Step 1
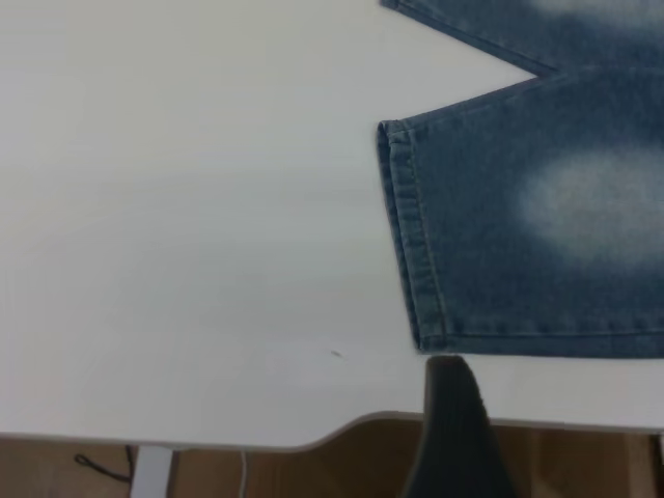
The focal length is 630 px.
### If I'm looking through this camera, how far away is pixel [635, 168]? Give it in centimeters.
47.6 centimetres

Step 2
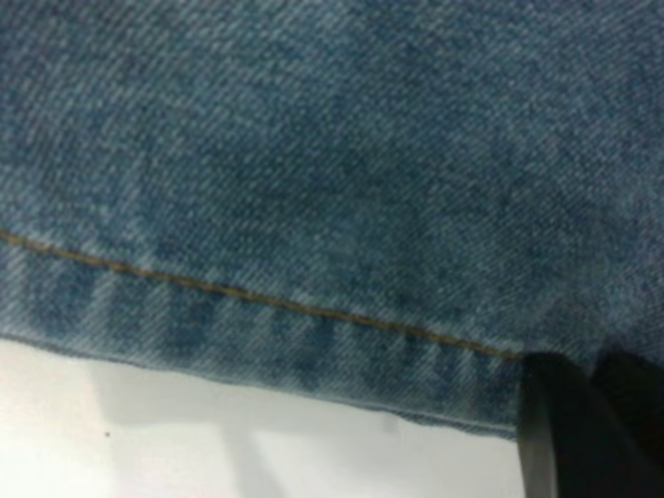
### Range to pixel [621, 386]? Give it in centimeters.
10.9 centimetres

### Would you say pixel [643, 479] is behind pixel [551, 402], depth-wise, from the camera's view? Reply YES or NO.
NO

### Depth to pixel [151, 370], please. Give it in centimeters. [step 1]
41.8 centimetres

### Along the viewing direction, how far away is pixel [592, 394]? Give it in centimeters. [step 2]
10.5 centimetres

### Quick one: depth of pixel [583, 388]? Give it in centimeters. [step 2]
10.7 centimetres

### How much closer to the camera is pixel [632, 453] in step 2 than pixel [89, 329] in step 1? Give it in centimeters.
34.0 centimetres

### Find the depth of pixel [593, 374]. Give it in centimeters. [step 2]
11.4 centimetres

